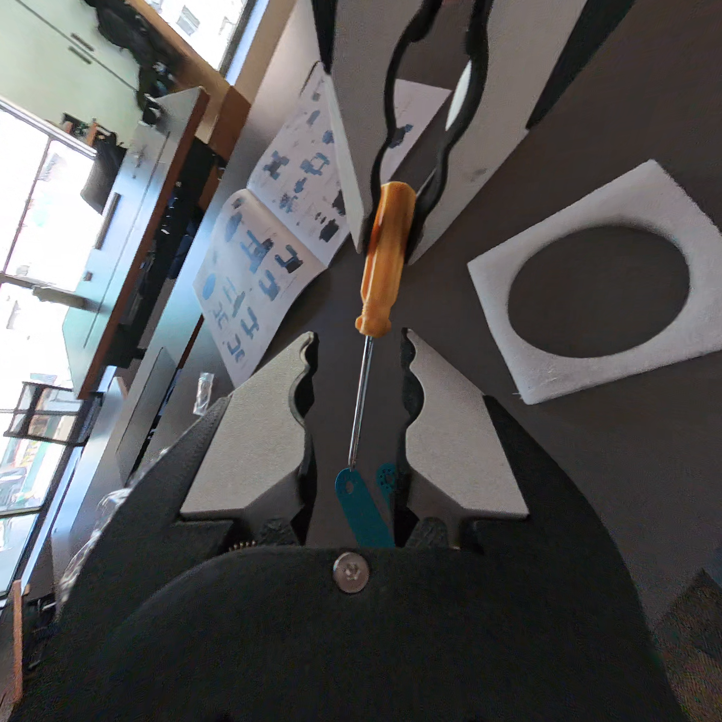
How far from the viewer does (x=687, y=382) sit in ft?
0.537

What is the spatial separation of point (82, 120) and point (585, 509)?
11.926 feet

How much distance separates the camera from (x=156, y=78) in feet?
7.722

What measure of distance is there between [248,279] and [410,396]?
0.391 metres

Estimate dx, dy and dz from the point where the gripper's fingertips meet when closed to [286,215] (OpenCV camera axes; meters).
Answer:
(-0.102, -0.187, 0.266)

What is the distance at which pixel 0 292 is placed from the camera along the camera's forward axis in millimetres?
2486

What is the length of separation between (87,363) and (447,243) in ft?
4.765

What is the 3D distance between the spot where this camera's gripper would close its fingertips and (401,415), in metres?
0.129

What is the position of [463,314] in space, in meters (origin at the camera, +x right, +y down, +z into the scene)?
(0.083, -0.038, 0.246)

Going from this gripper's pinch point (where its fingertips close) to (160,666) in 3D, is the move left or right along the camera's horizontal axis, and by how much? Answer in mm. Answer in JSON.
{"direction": "left", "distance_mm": 27}

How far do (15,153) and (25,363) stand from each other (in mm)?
1727

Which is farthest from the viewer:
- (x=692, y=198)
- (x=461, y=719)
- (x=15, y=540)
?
(x=15, y=540)

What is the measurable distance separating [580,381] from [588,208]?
0.114m

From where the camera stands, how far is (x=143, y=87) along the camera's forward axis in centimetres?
238.3

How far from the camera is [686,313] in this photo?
0.161m

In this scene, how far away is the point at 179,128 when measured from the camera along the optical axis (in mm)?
1061

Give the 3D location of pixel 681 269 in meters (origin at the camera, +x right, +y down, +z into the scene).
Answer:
(0.184, -0.052, 0.174)

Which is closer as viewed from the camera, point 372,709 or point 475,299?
point 372,709

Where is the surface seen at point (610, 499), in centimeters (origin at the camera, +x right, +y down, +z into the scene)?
(14.3, 7.9, 17.3)

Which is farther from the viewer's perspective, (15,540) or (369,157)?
(15,540)

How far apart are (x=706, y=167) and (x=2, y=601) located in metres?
6.158

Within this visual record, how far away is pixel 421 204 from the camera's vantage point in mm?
130

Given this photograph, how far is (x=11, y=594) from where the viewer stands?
1989 mm

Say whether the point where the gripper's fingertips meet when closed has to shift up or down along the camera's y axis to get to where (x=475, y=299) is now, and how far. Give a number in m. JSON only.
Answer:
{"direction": "up", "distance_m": 0.035}

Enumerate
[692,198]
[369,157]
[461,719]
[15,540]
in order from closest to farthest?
[461,719], [369,157], [692,198], [15,540]

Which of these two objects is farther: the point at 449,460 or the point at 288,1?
the point at 288,1

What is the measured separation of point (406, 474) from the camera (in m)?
0.071
